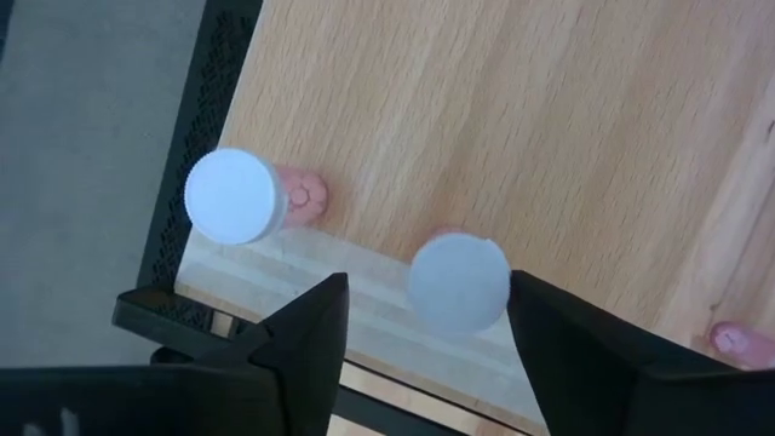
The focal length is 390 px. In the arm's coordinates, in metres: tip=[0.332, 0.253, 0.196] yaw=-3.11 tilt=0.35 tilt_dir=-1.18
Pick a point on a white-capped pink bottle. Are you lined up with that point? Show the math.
White-capped pink bottle: at (459, 281)
Going straight down, the gripper lands at: (427, 289)
Gap right in the image: about 0.008 m
Gap up in the image: about 0.005 m
Image right, in the arm's axes = (cos(yaw), sin(yaw)) = (cos(-3.11), sin(-3.11)) = (-1.000, -0.032)
Image up, in the arm's axes = (-sin(yaw), cos(yaw)) = (0.032, -1.000)
Move = gap right * image right + gap up * image up = 0.008 * (-1.000, -0.032) + 0.005 * (0.032, -1.000) = (-0.008, -0.005) m
Goal = tip + move = (0.332, 0.253) + (-0.008, -0.005) = (0.324, 0.248) m
Length of the move = sqrt((-0.008)^2 + (-0.005)^2) = 0.009 m
Lined up (within 0.02 m)? 0.009 < 0.02, so yes
